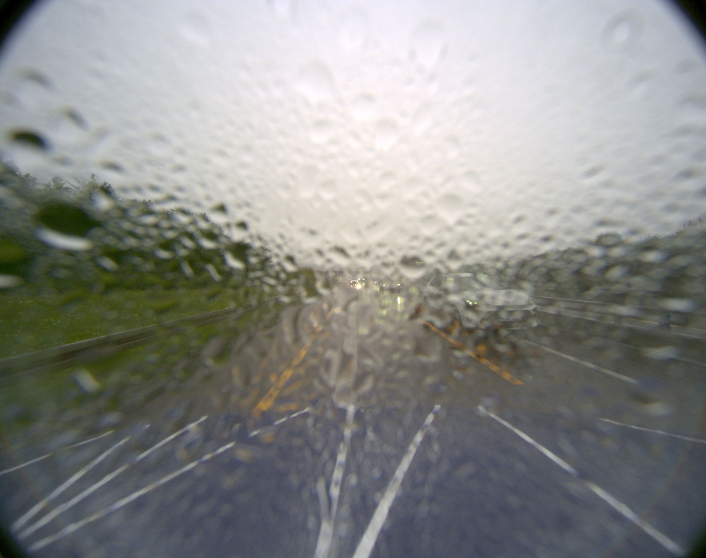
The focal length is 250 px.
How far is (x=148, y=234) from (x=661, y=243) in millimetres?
68403

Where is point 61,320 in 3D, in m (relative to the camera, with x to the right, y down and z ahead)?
(-11.14, 1.49, 9.45)

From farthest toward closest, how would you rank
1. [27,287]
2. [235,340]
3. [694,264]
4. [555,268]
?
1. [555,268]
2. [694,264]
3. [27,287]
4. [235,340]

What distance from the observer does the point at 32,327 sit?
824 centimetres

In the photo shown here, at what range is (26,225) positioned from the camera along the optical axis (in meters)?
22.3

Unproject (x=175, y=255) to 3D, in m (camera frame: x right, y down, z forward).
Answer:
(-24.49, -3.61, 34.01)

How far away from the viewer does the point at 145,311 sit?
1231 cm

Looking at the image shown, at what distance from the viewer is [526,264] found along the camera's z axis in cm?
5318

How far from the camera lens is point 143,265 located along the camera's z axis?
28387 millimetres

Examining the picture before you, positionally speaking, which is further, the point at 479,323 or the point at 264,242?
the point at 264,242

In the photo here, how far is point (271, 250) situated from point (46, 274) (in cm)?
3529

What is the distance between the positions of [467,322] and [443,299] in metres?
1.11

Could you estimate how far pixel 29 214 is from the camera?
73.6 ft

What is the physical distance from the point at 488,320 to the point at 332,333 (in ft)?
14.2

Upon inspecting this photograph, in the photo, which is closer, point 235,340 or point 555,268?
point 235,340

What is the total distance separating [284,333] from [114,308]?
33.3ft

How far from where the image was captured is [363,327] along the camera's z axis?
27.2ft

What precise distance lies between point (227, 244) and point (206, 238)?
4.85 metres

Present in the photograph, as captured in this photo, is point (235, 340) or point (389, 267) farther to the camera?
point (389, 267)

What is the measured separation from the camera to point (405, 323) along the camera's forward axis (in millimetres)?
8720

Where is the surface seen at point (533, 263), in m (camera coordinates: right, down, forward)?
(37.96, -3.80, 52.56)

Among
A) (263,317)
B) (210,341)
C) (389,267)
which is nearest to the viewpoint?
(210,341)

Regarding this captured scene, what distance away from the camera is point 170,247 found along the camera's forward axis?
104 ft
